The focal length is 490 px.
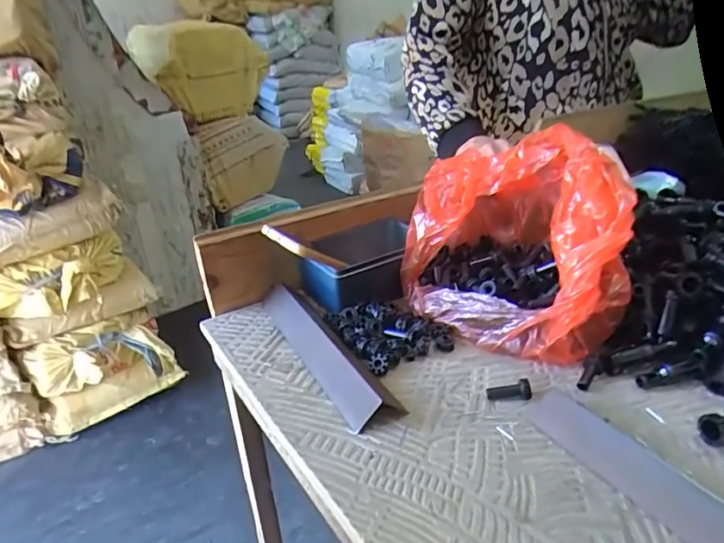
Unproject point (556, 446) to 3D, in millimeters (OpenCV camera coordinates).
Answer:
(153, 138, 389)

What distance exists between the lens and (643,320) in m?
0.484

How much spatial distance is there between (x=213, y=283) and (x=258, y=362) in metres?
0.117

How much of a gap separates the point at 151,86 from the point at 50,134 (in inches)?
30.93

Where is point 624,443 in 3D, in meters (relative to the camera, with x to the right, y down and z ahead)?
(0.194, 0.127, 0.365)

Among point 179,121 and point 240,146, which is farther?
point 240,146

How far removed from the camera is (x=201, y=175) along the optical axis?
2148 millimetres

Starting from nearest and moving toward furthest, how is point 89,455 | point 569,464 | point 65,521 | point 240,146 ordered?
1. point 569,464
2. point 65,521
3. point 89,455
4. point 240,146

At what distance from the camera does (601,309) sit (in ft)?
1.535

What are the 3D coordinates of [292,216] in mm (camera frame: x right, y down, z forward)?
(-83, -66, 593)

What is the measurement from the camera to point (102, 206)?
1.490 metres

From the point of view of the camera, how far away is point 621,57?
34.73 inches

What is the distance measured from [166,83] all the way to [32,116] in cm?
78.5

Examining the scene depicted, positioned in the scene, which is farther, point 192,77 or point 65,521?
point 192,77

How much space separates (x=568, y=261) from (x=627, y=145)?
58.3 centimetres

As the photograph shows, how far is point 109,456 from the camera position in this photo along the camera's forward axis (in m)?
1.509

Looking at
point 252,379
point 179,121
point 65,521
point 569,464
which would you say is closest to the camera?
point 569,464

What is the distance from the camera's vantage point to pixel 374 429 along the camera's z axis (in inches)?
16.05

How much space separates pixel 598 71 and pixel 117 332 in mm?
1531

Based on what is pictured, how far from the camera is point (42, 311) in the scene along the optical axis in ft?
4.741

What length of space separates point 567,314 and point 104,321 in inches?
59.62

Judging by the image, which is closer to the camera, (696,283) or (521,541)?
(521,541)

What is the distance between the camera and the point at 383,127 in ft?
9.350
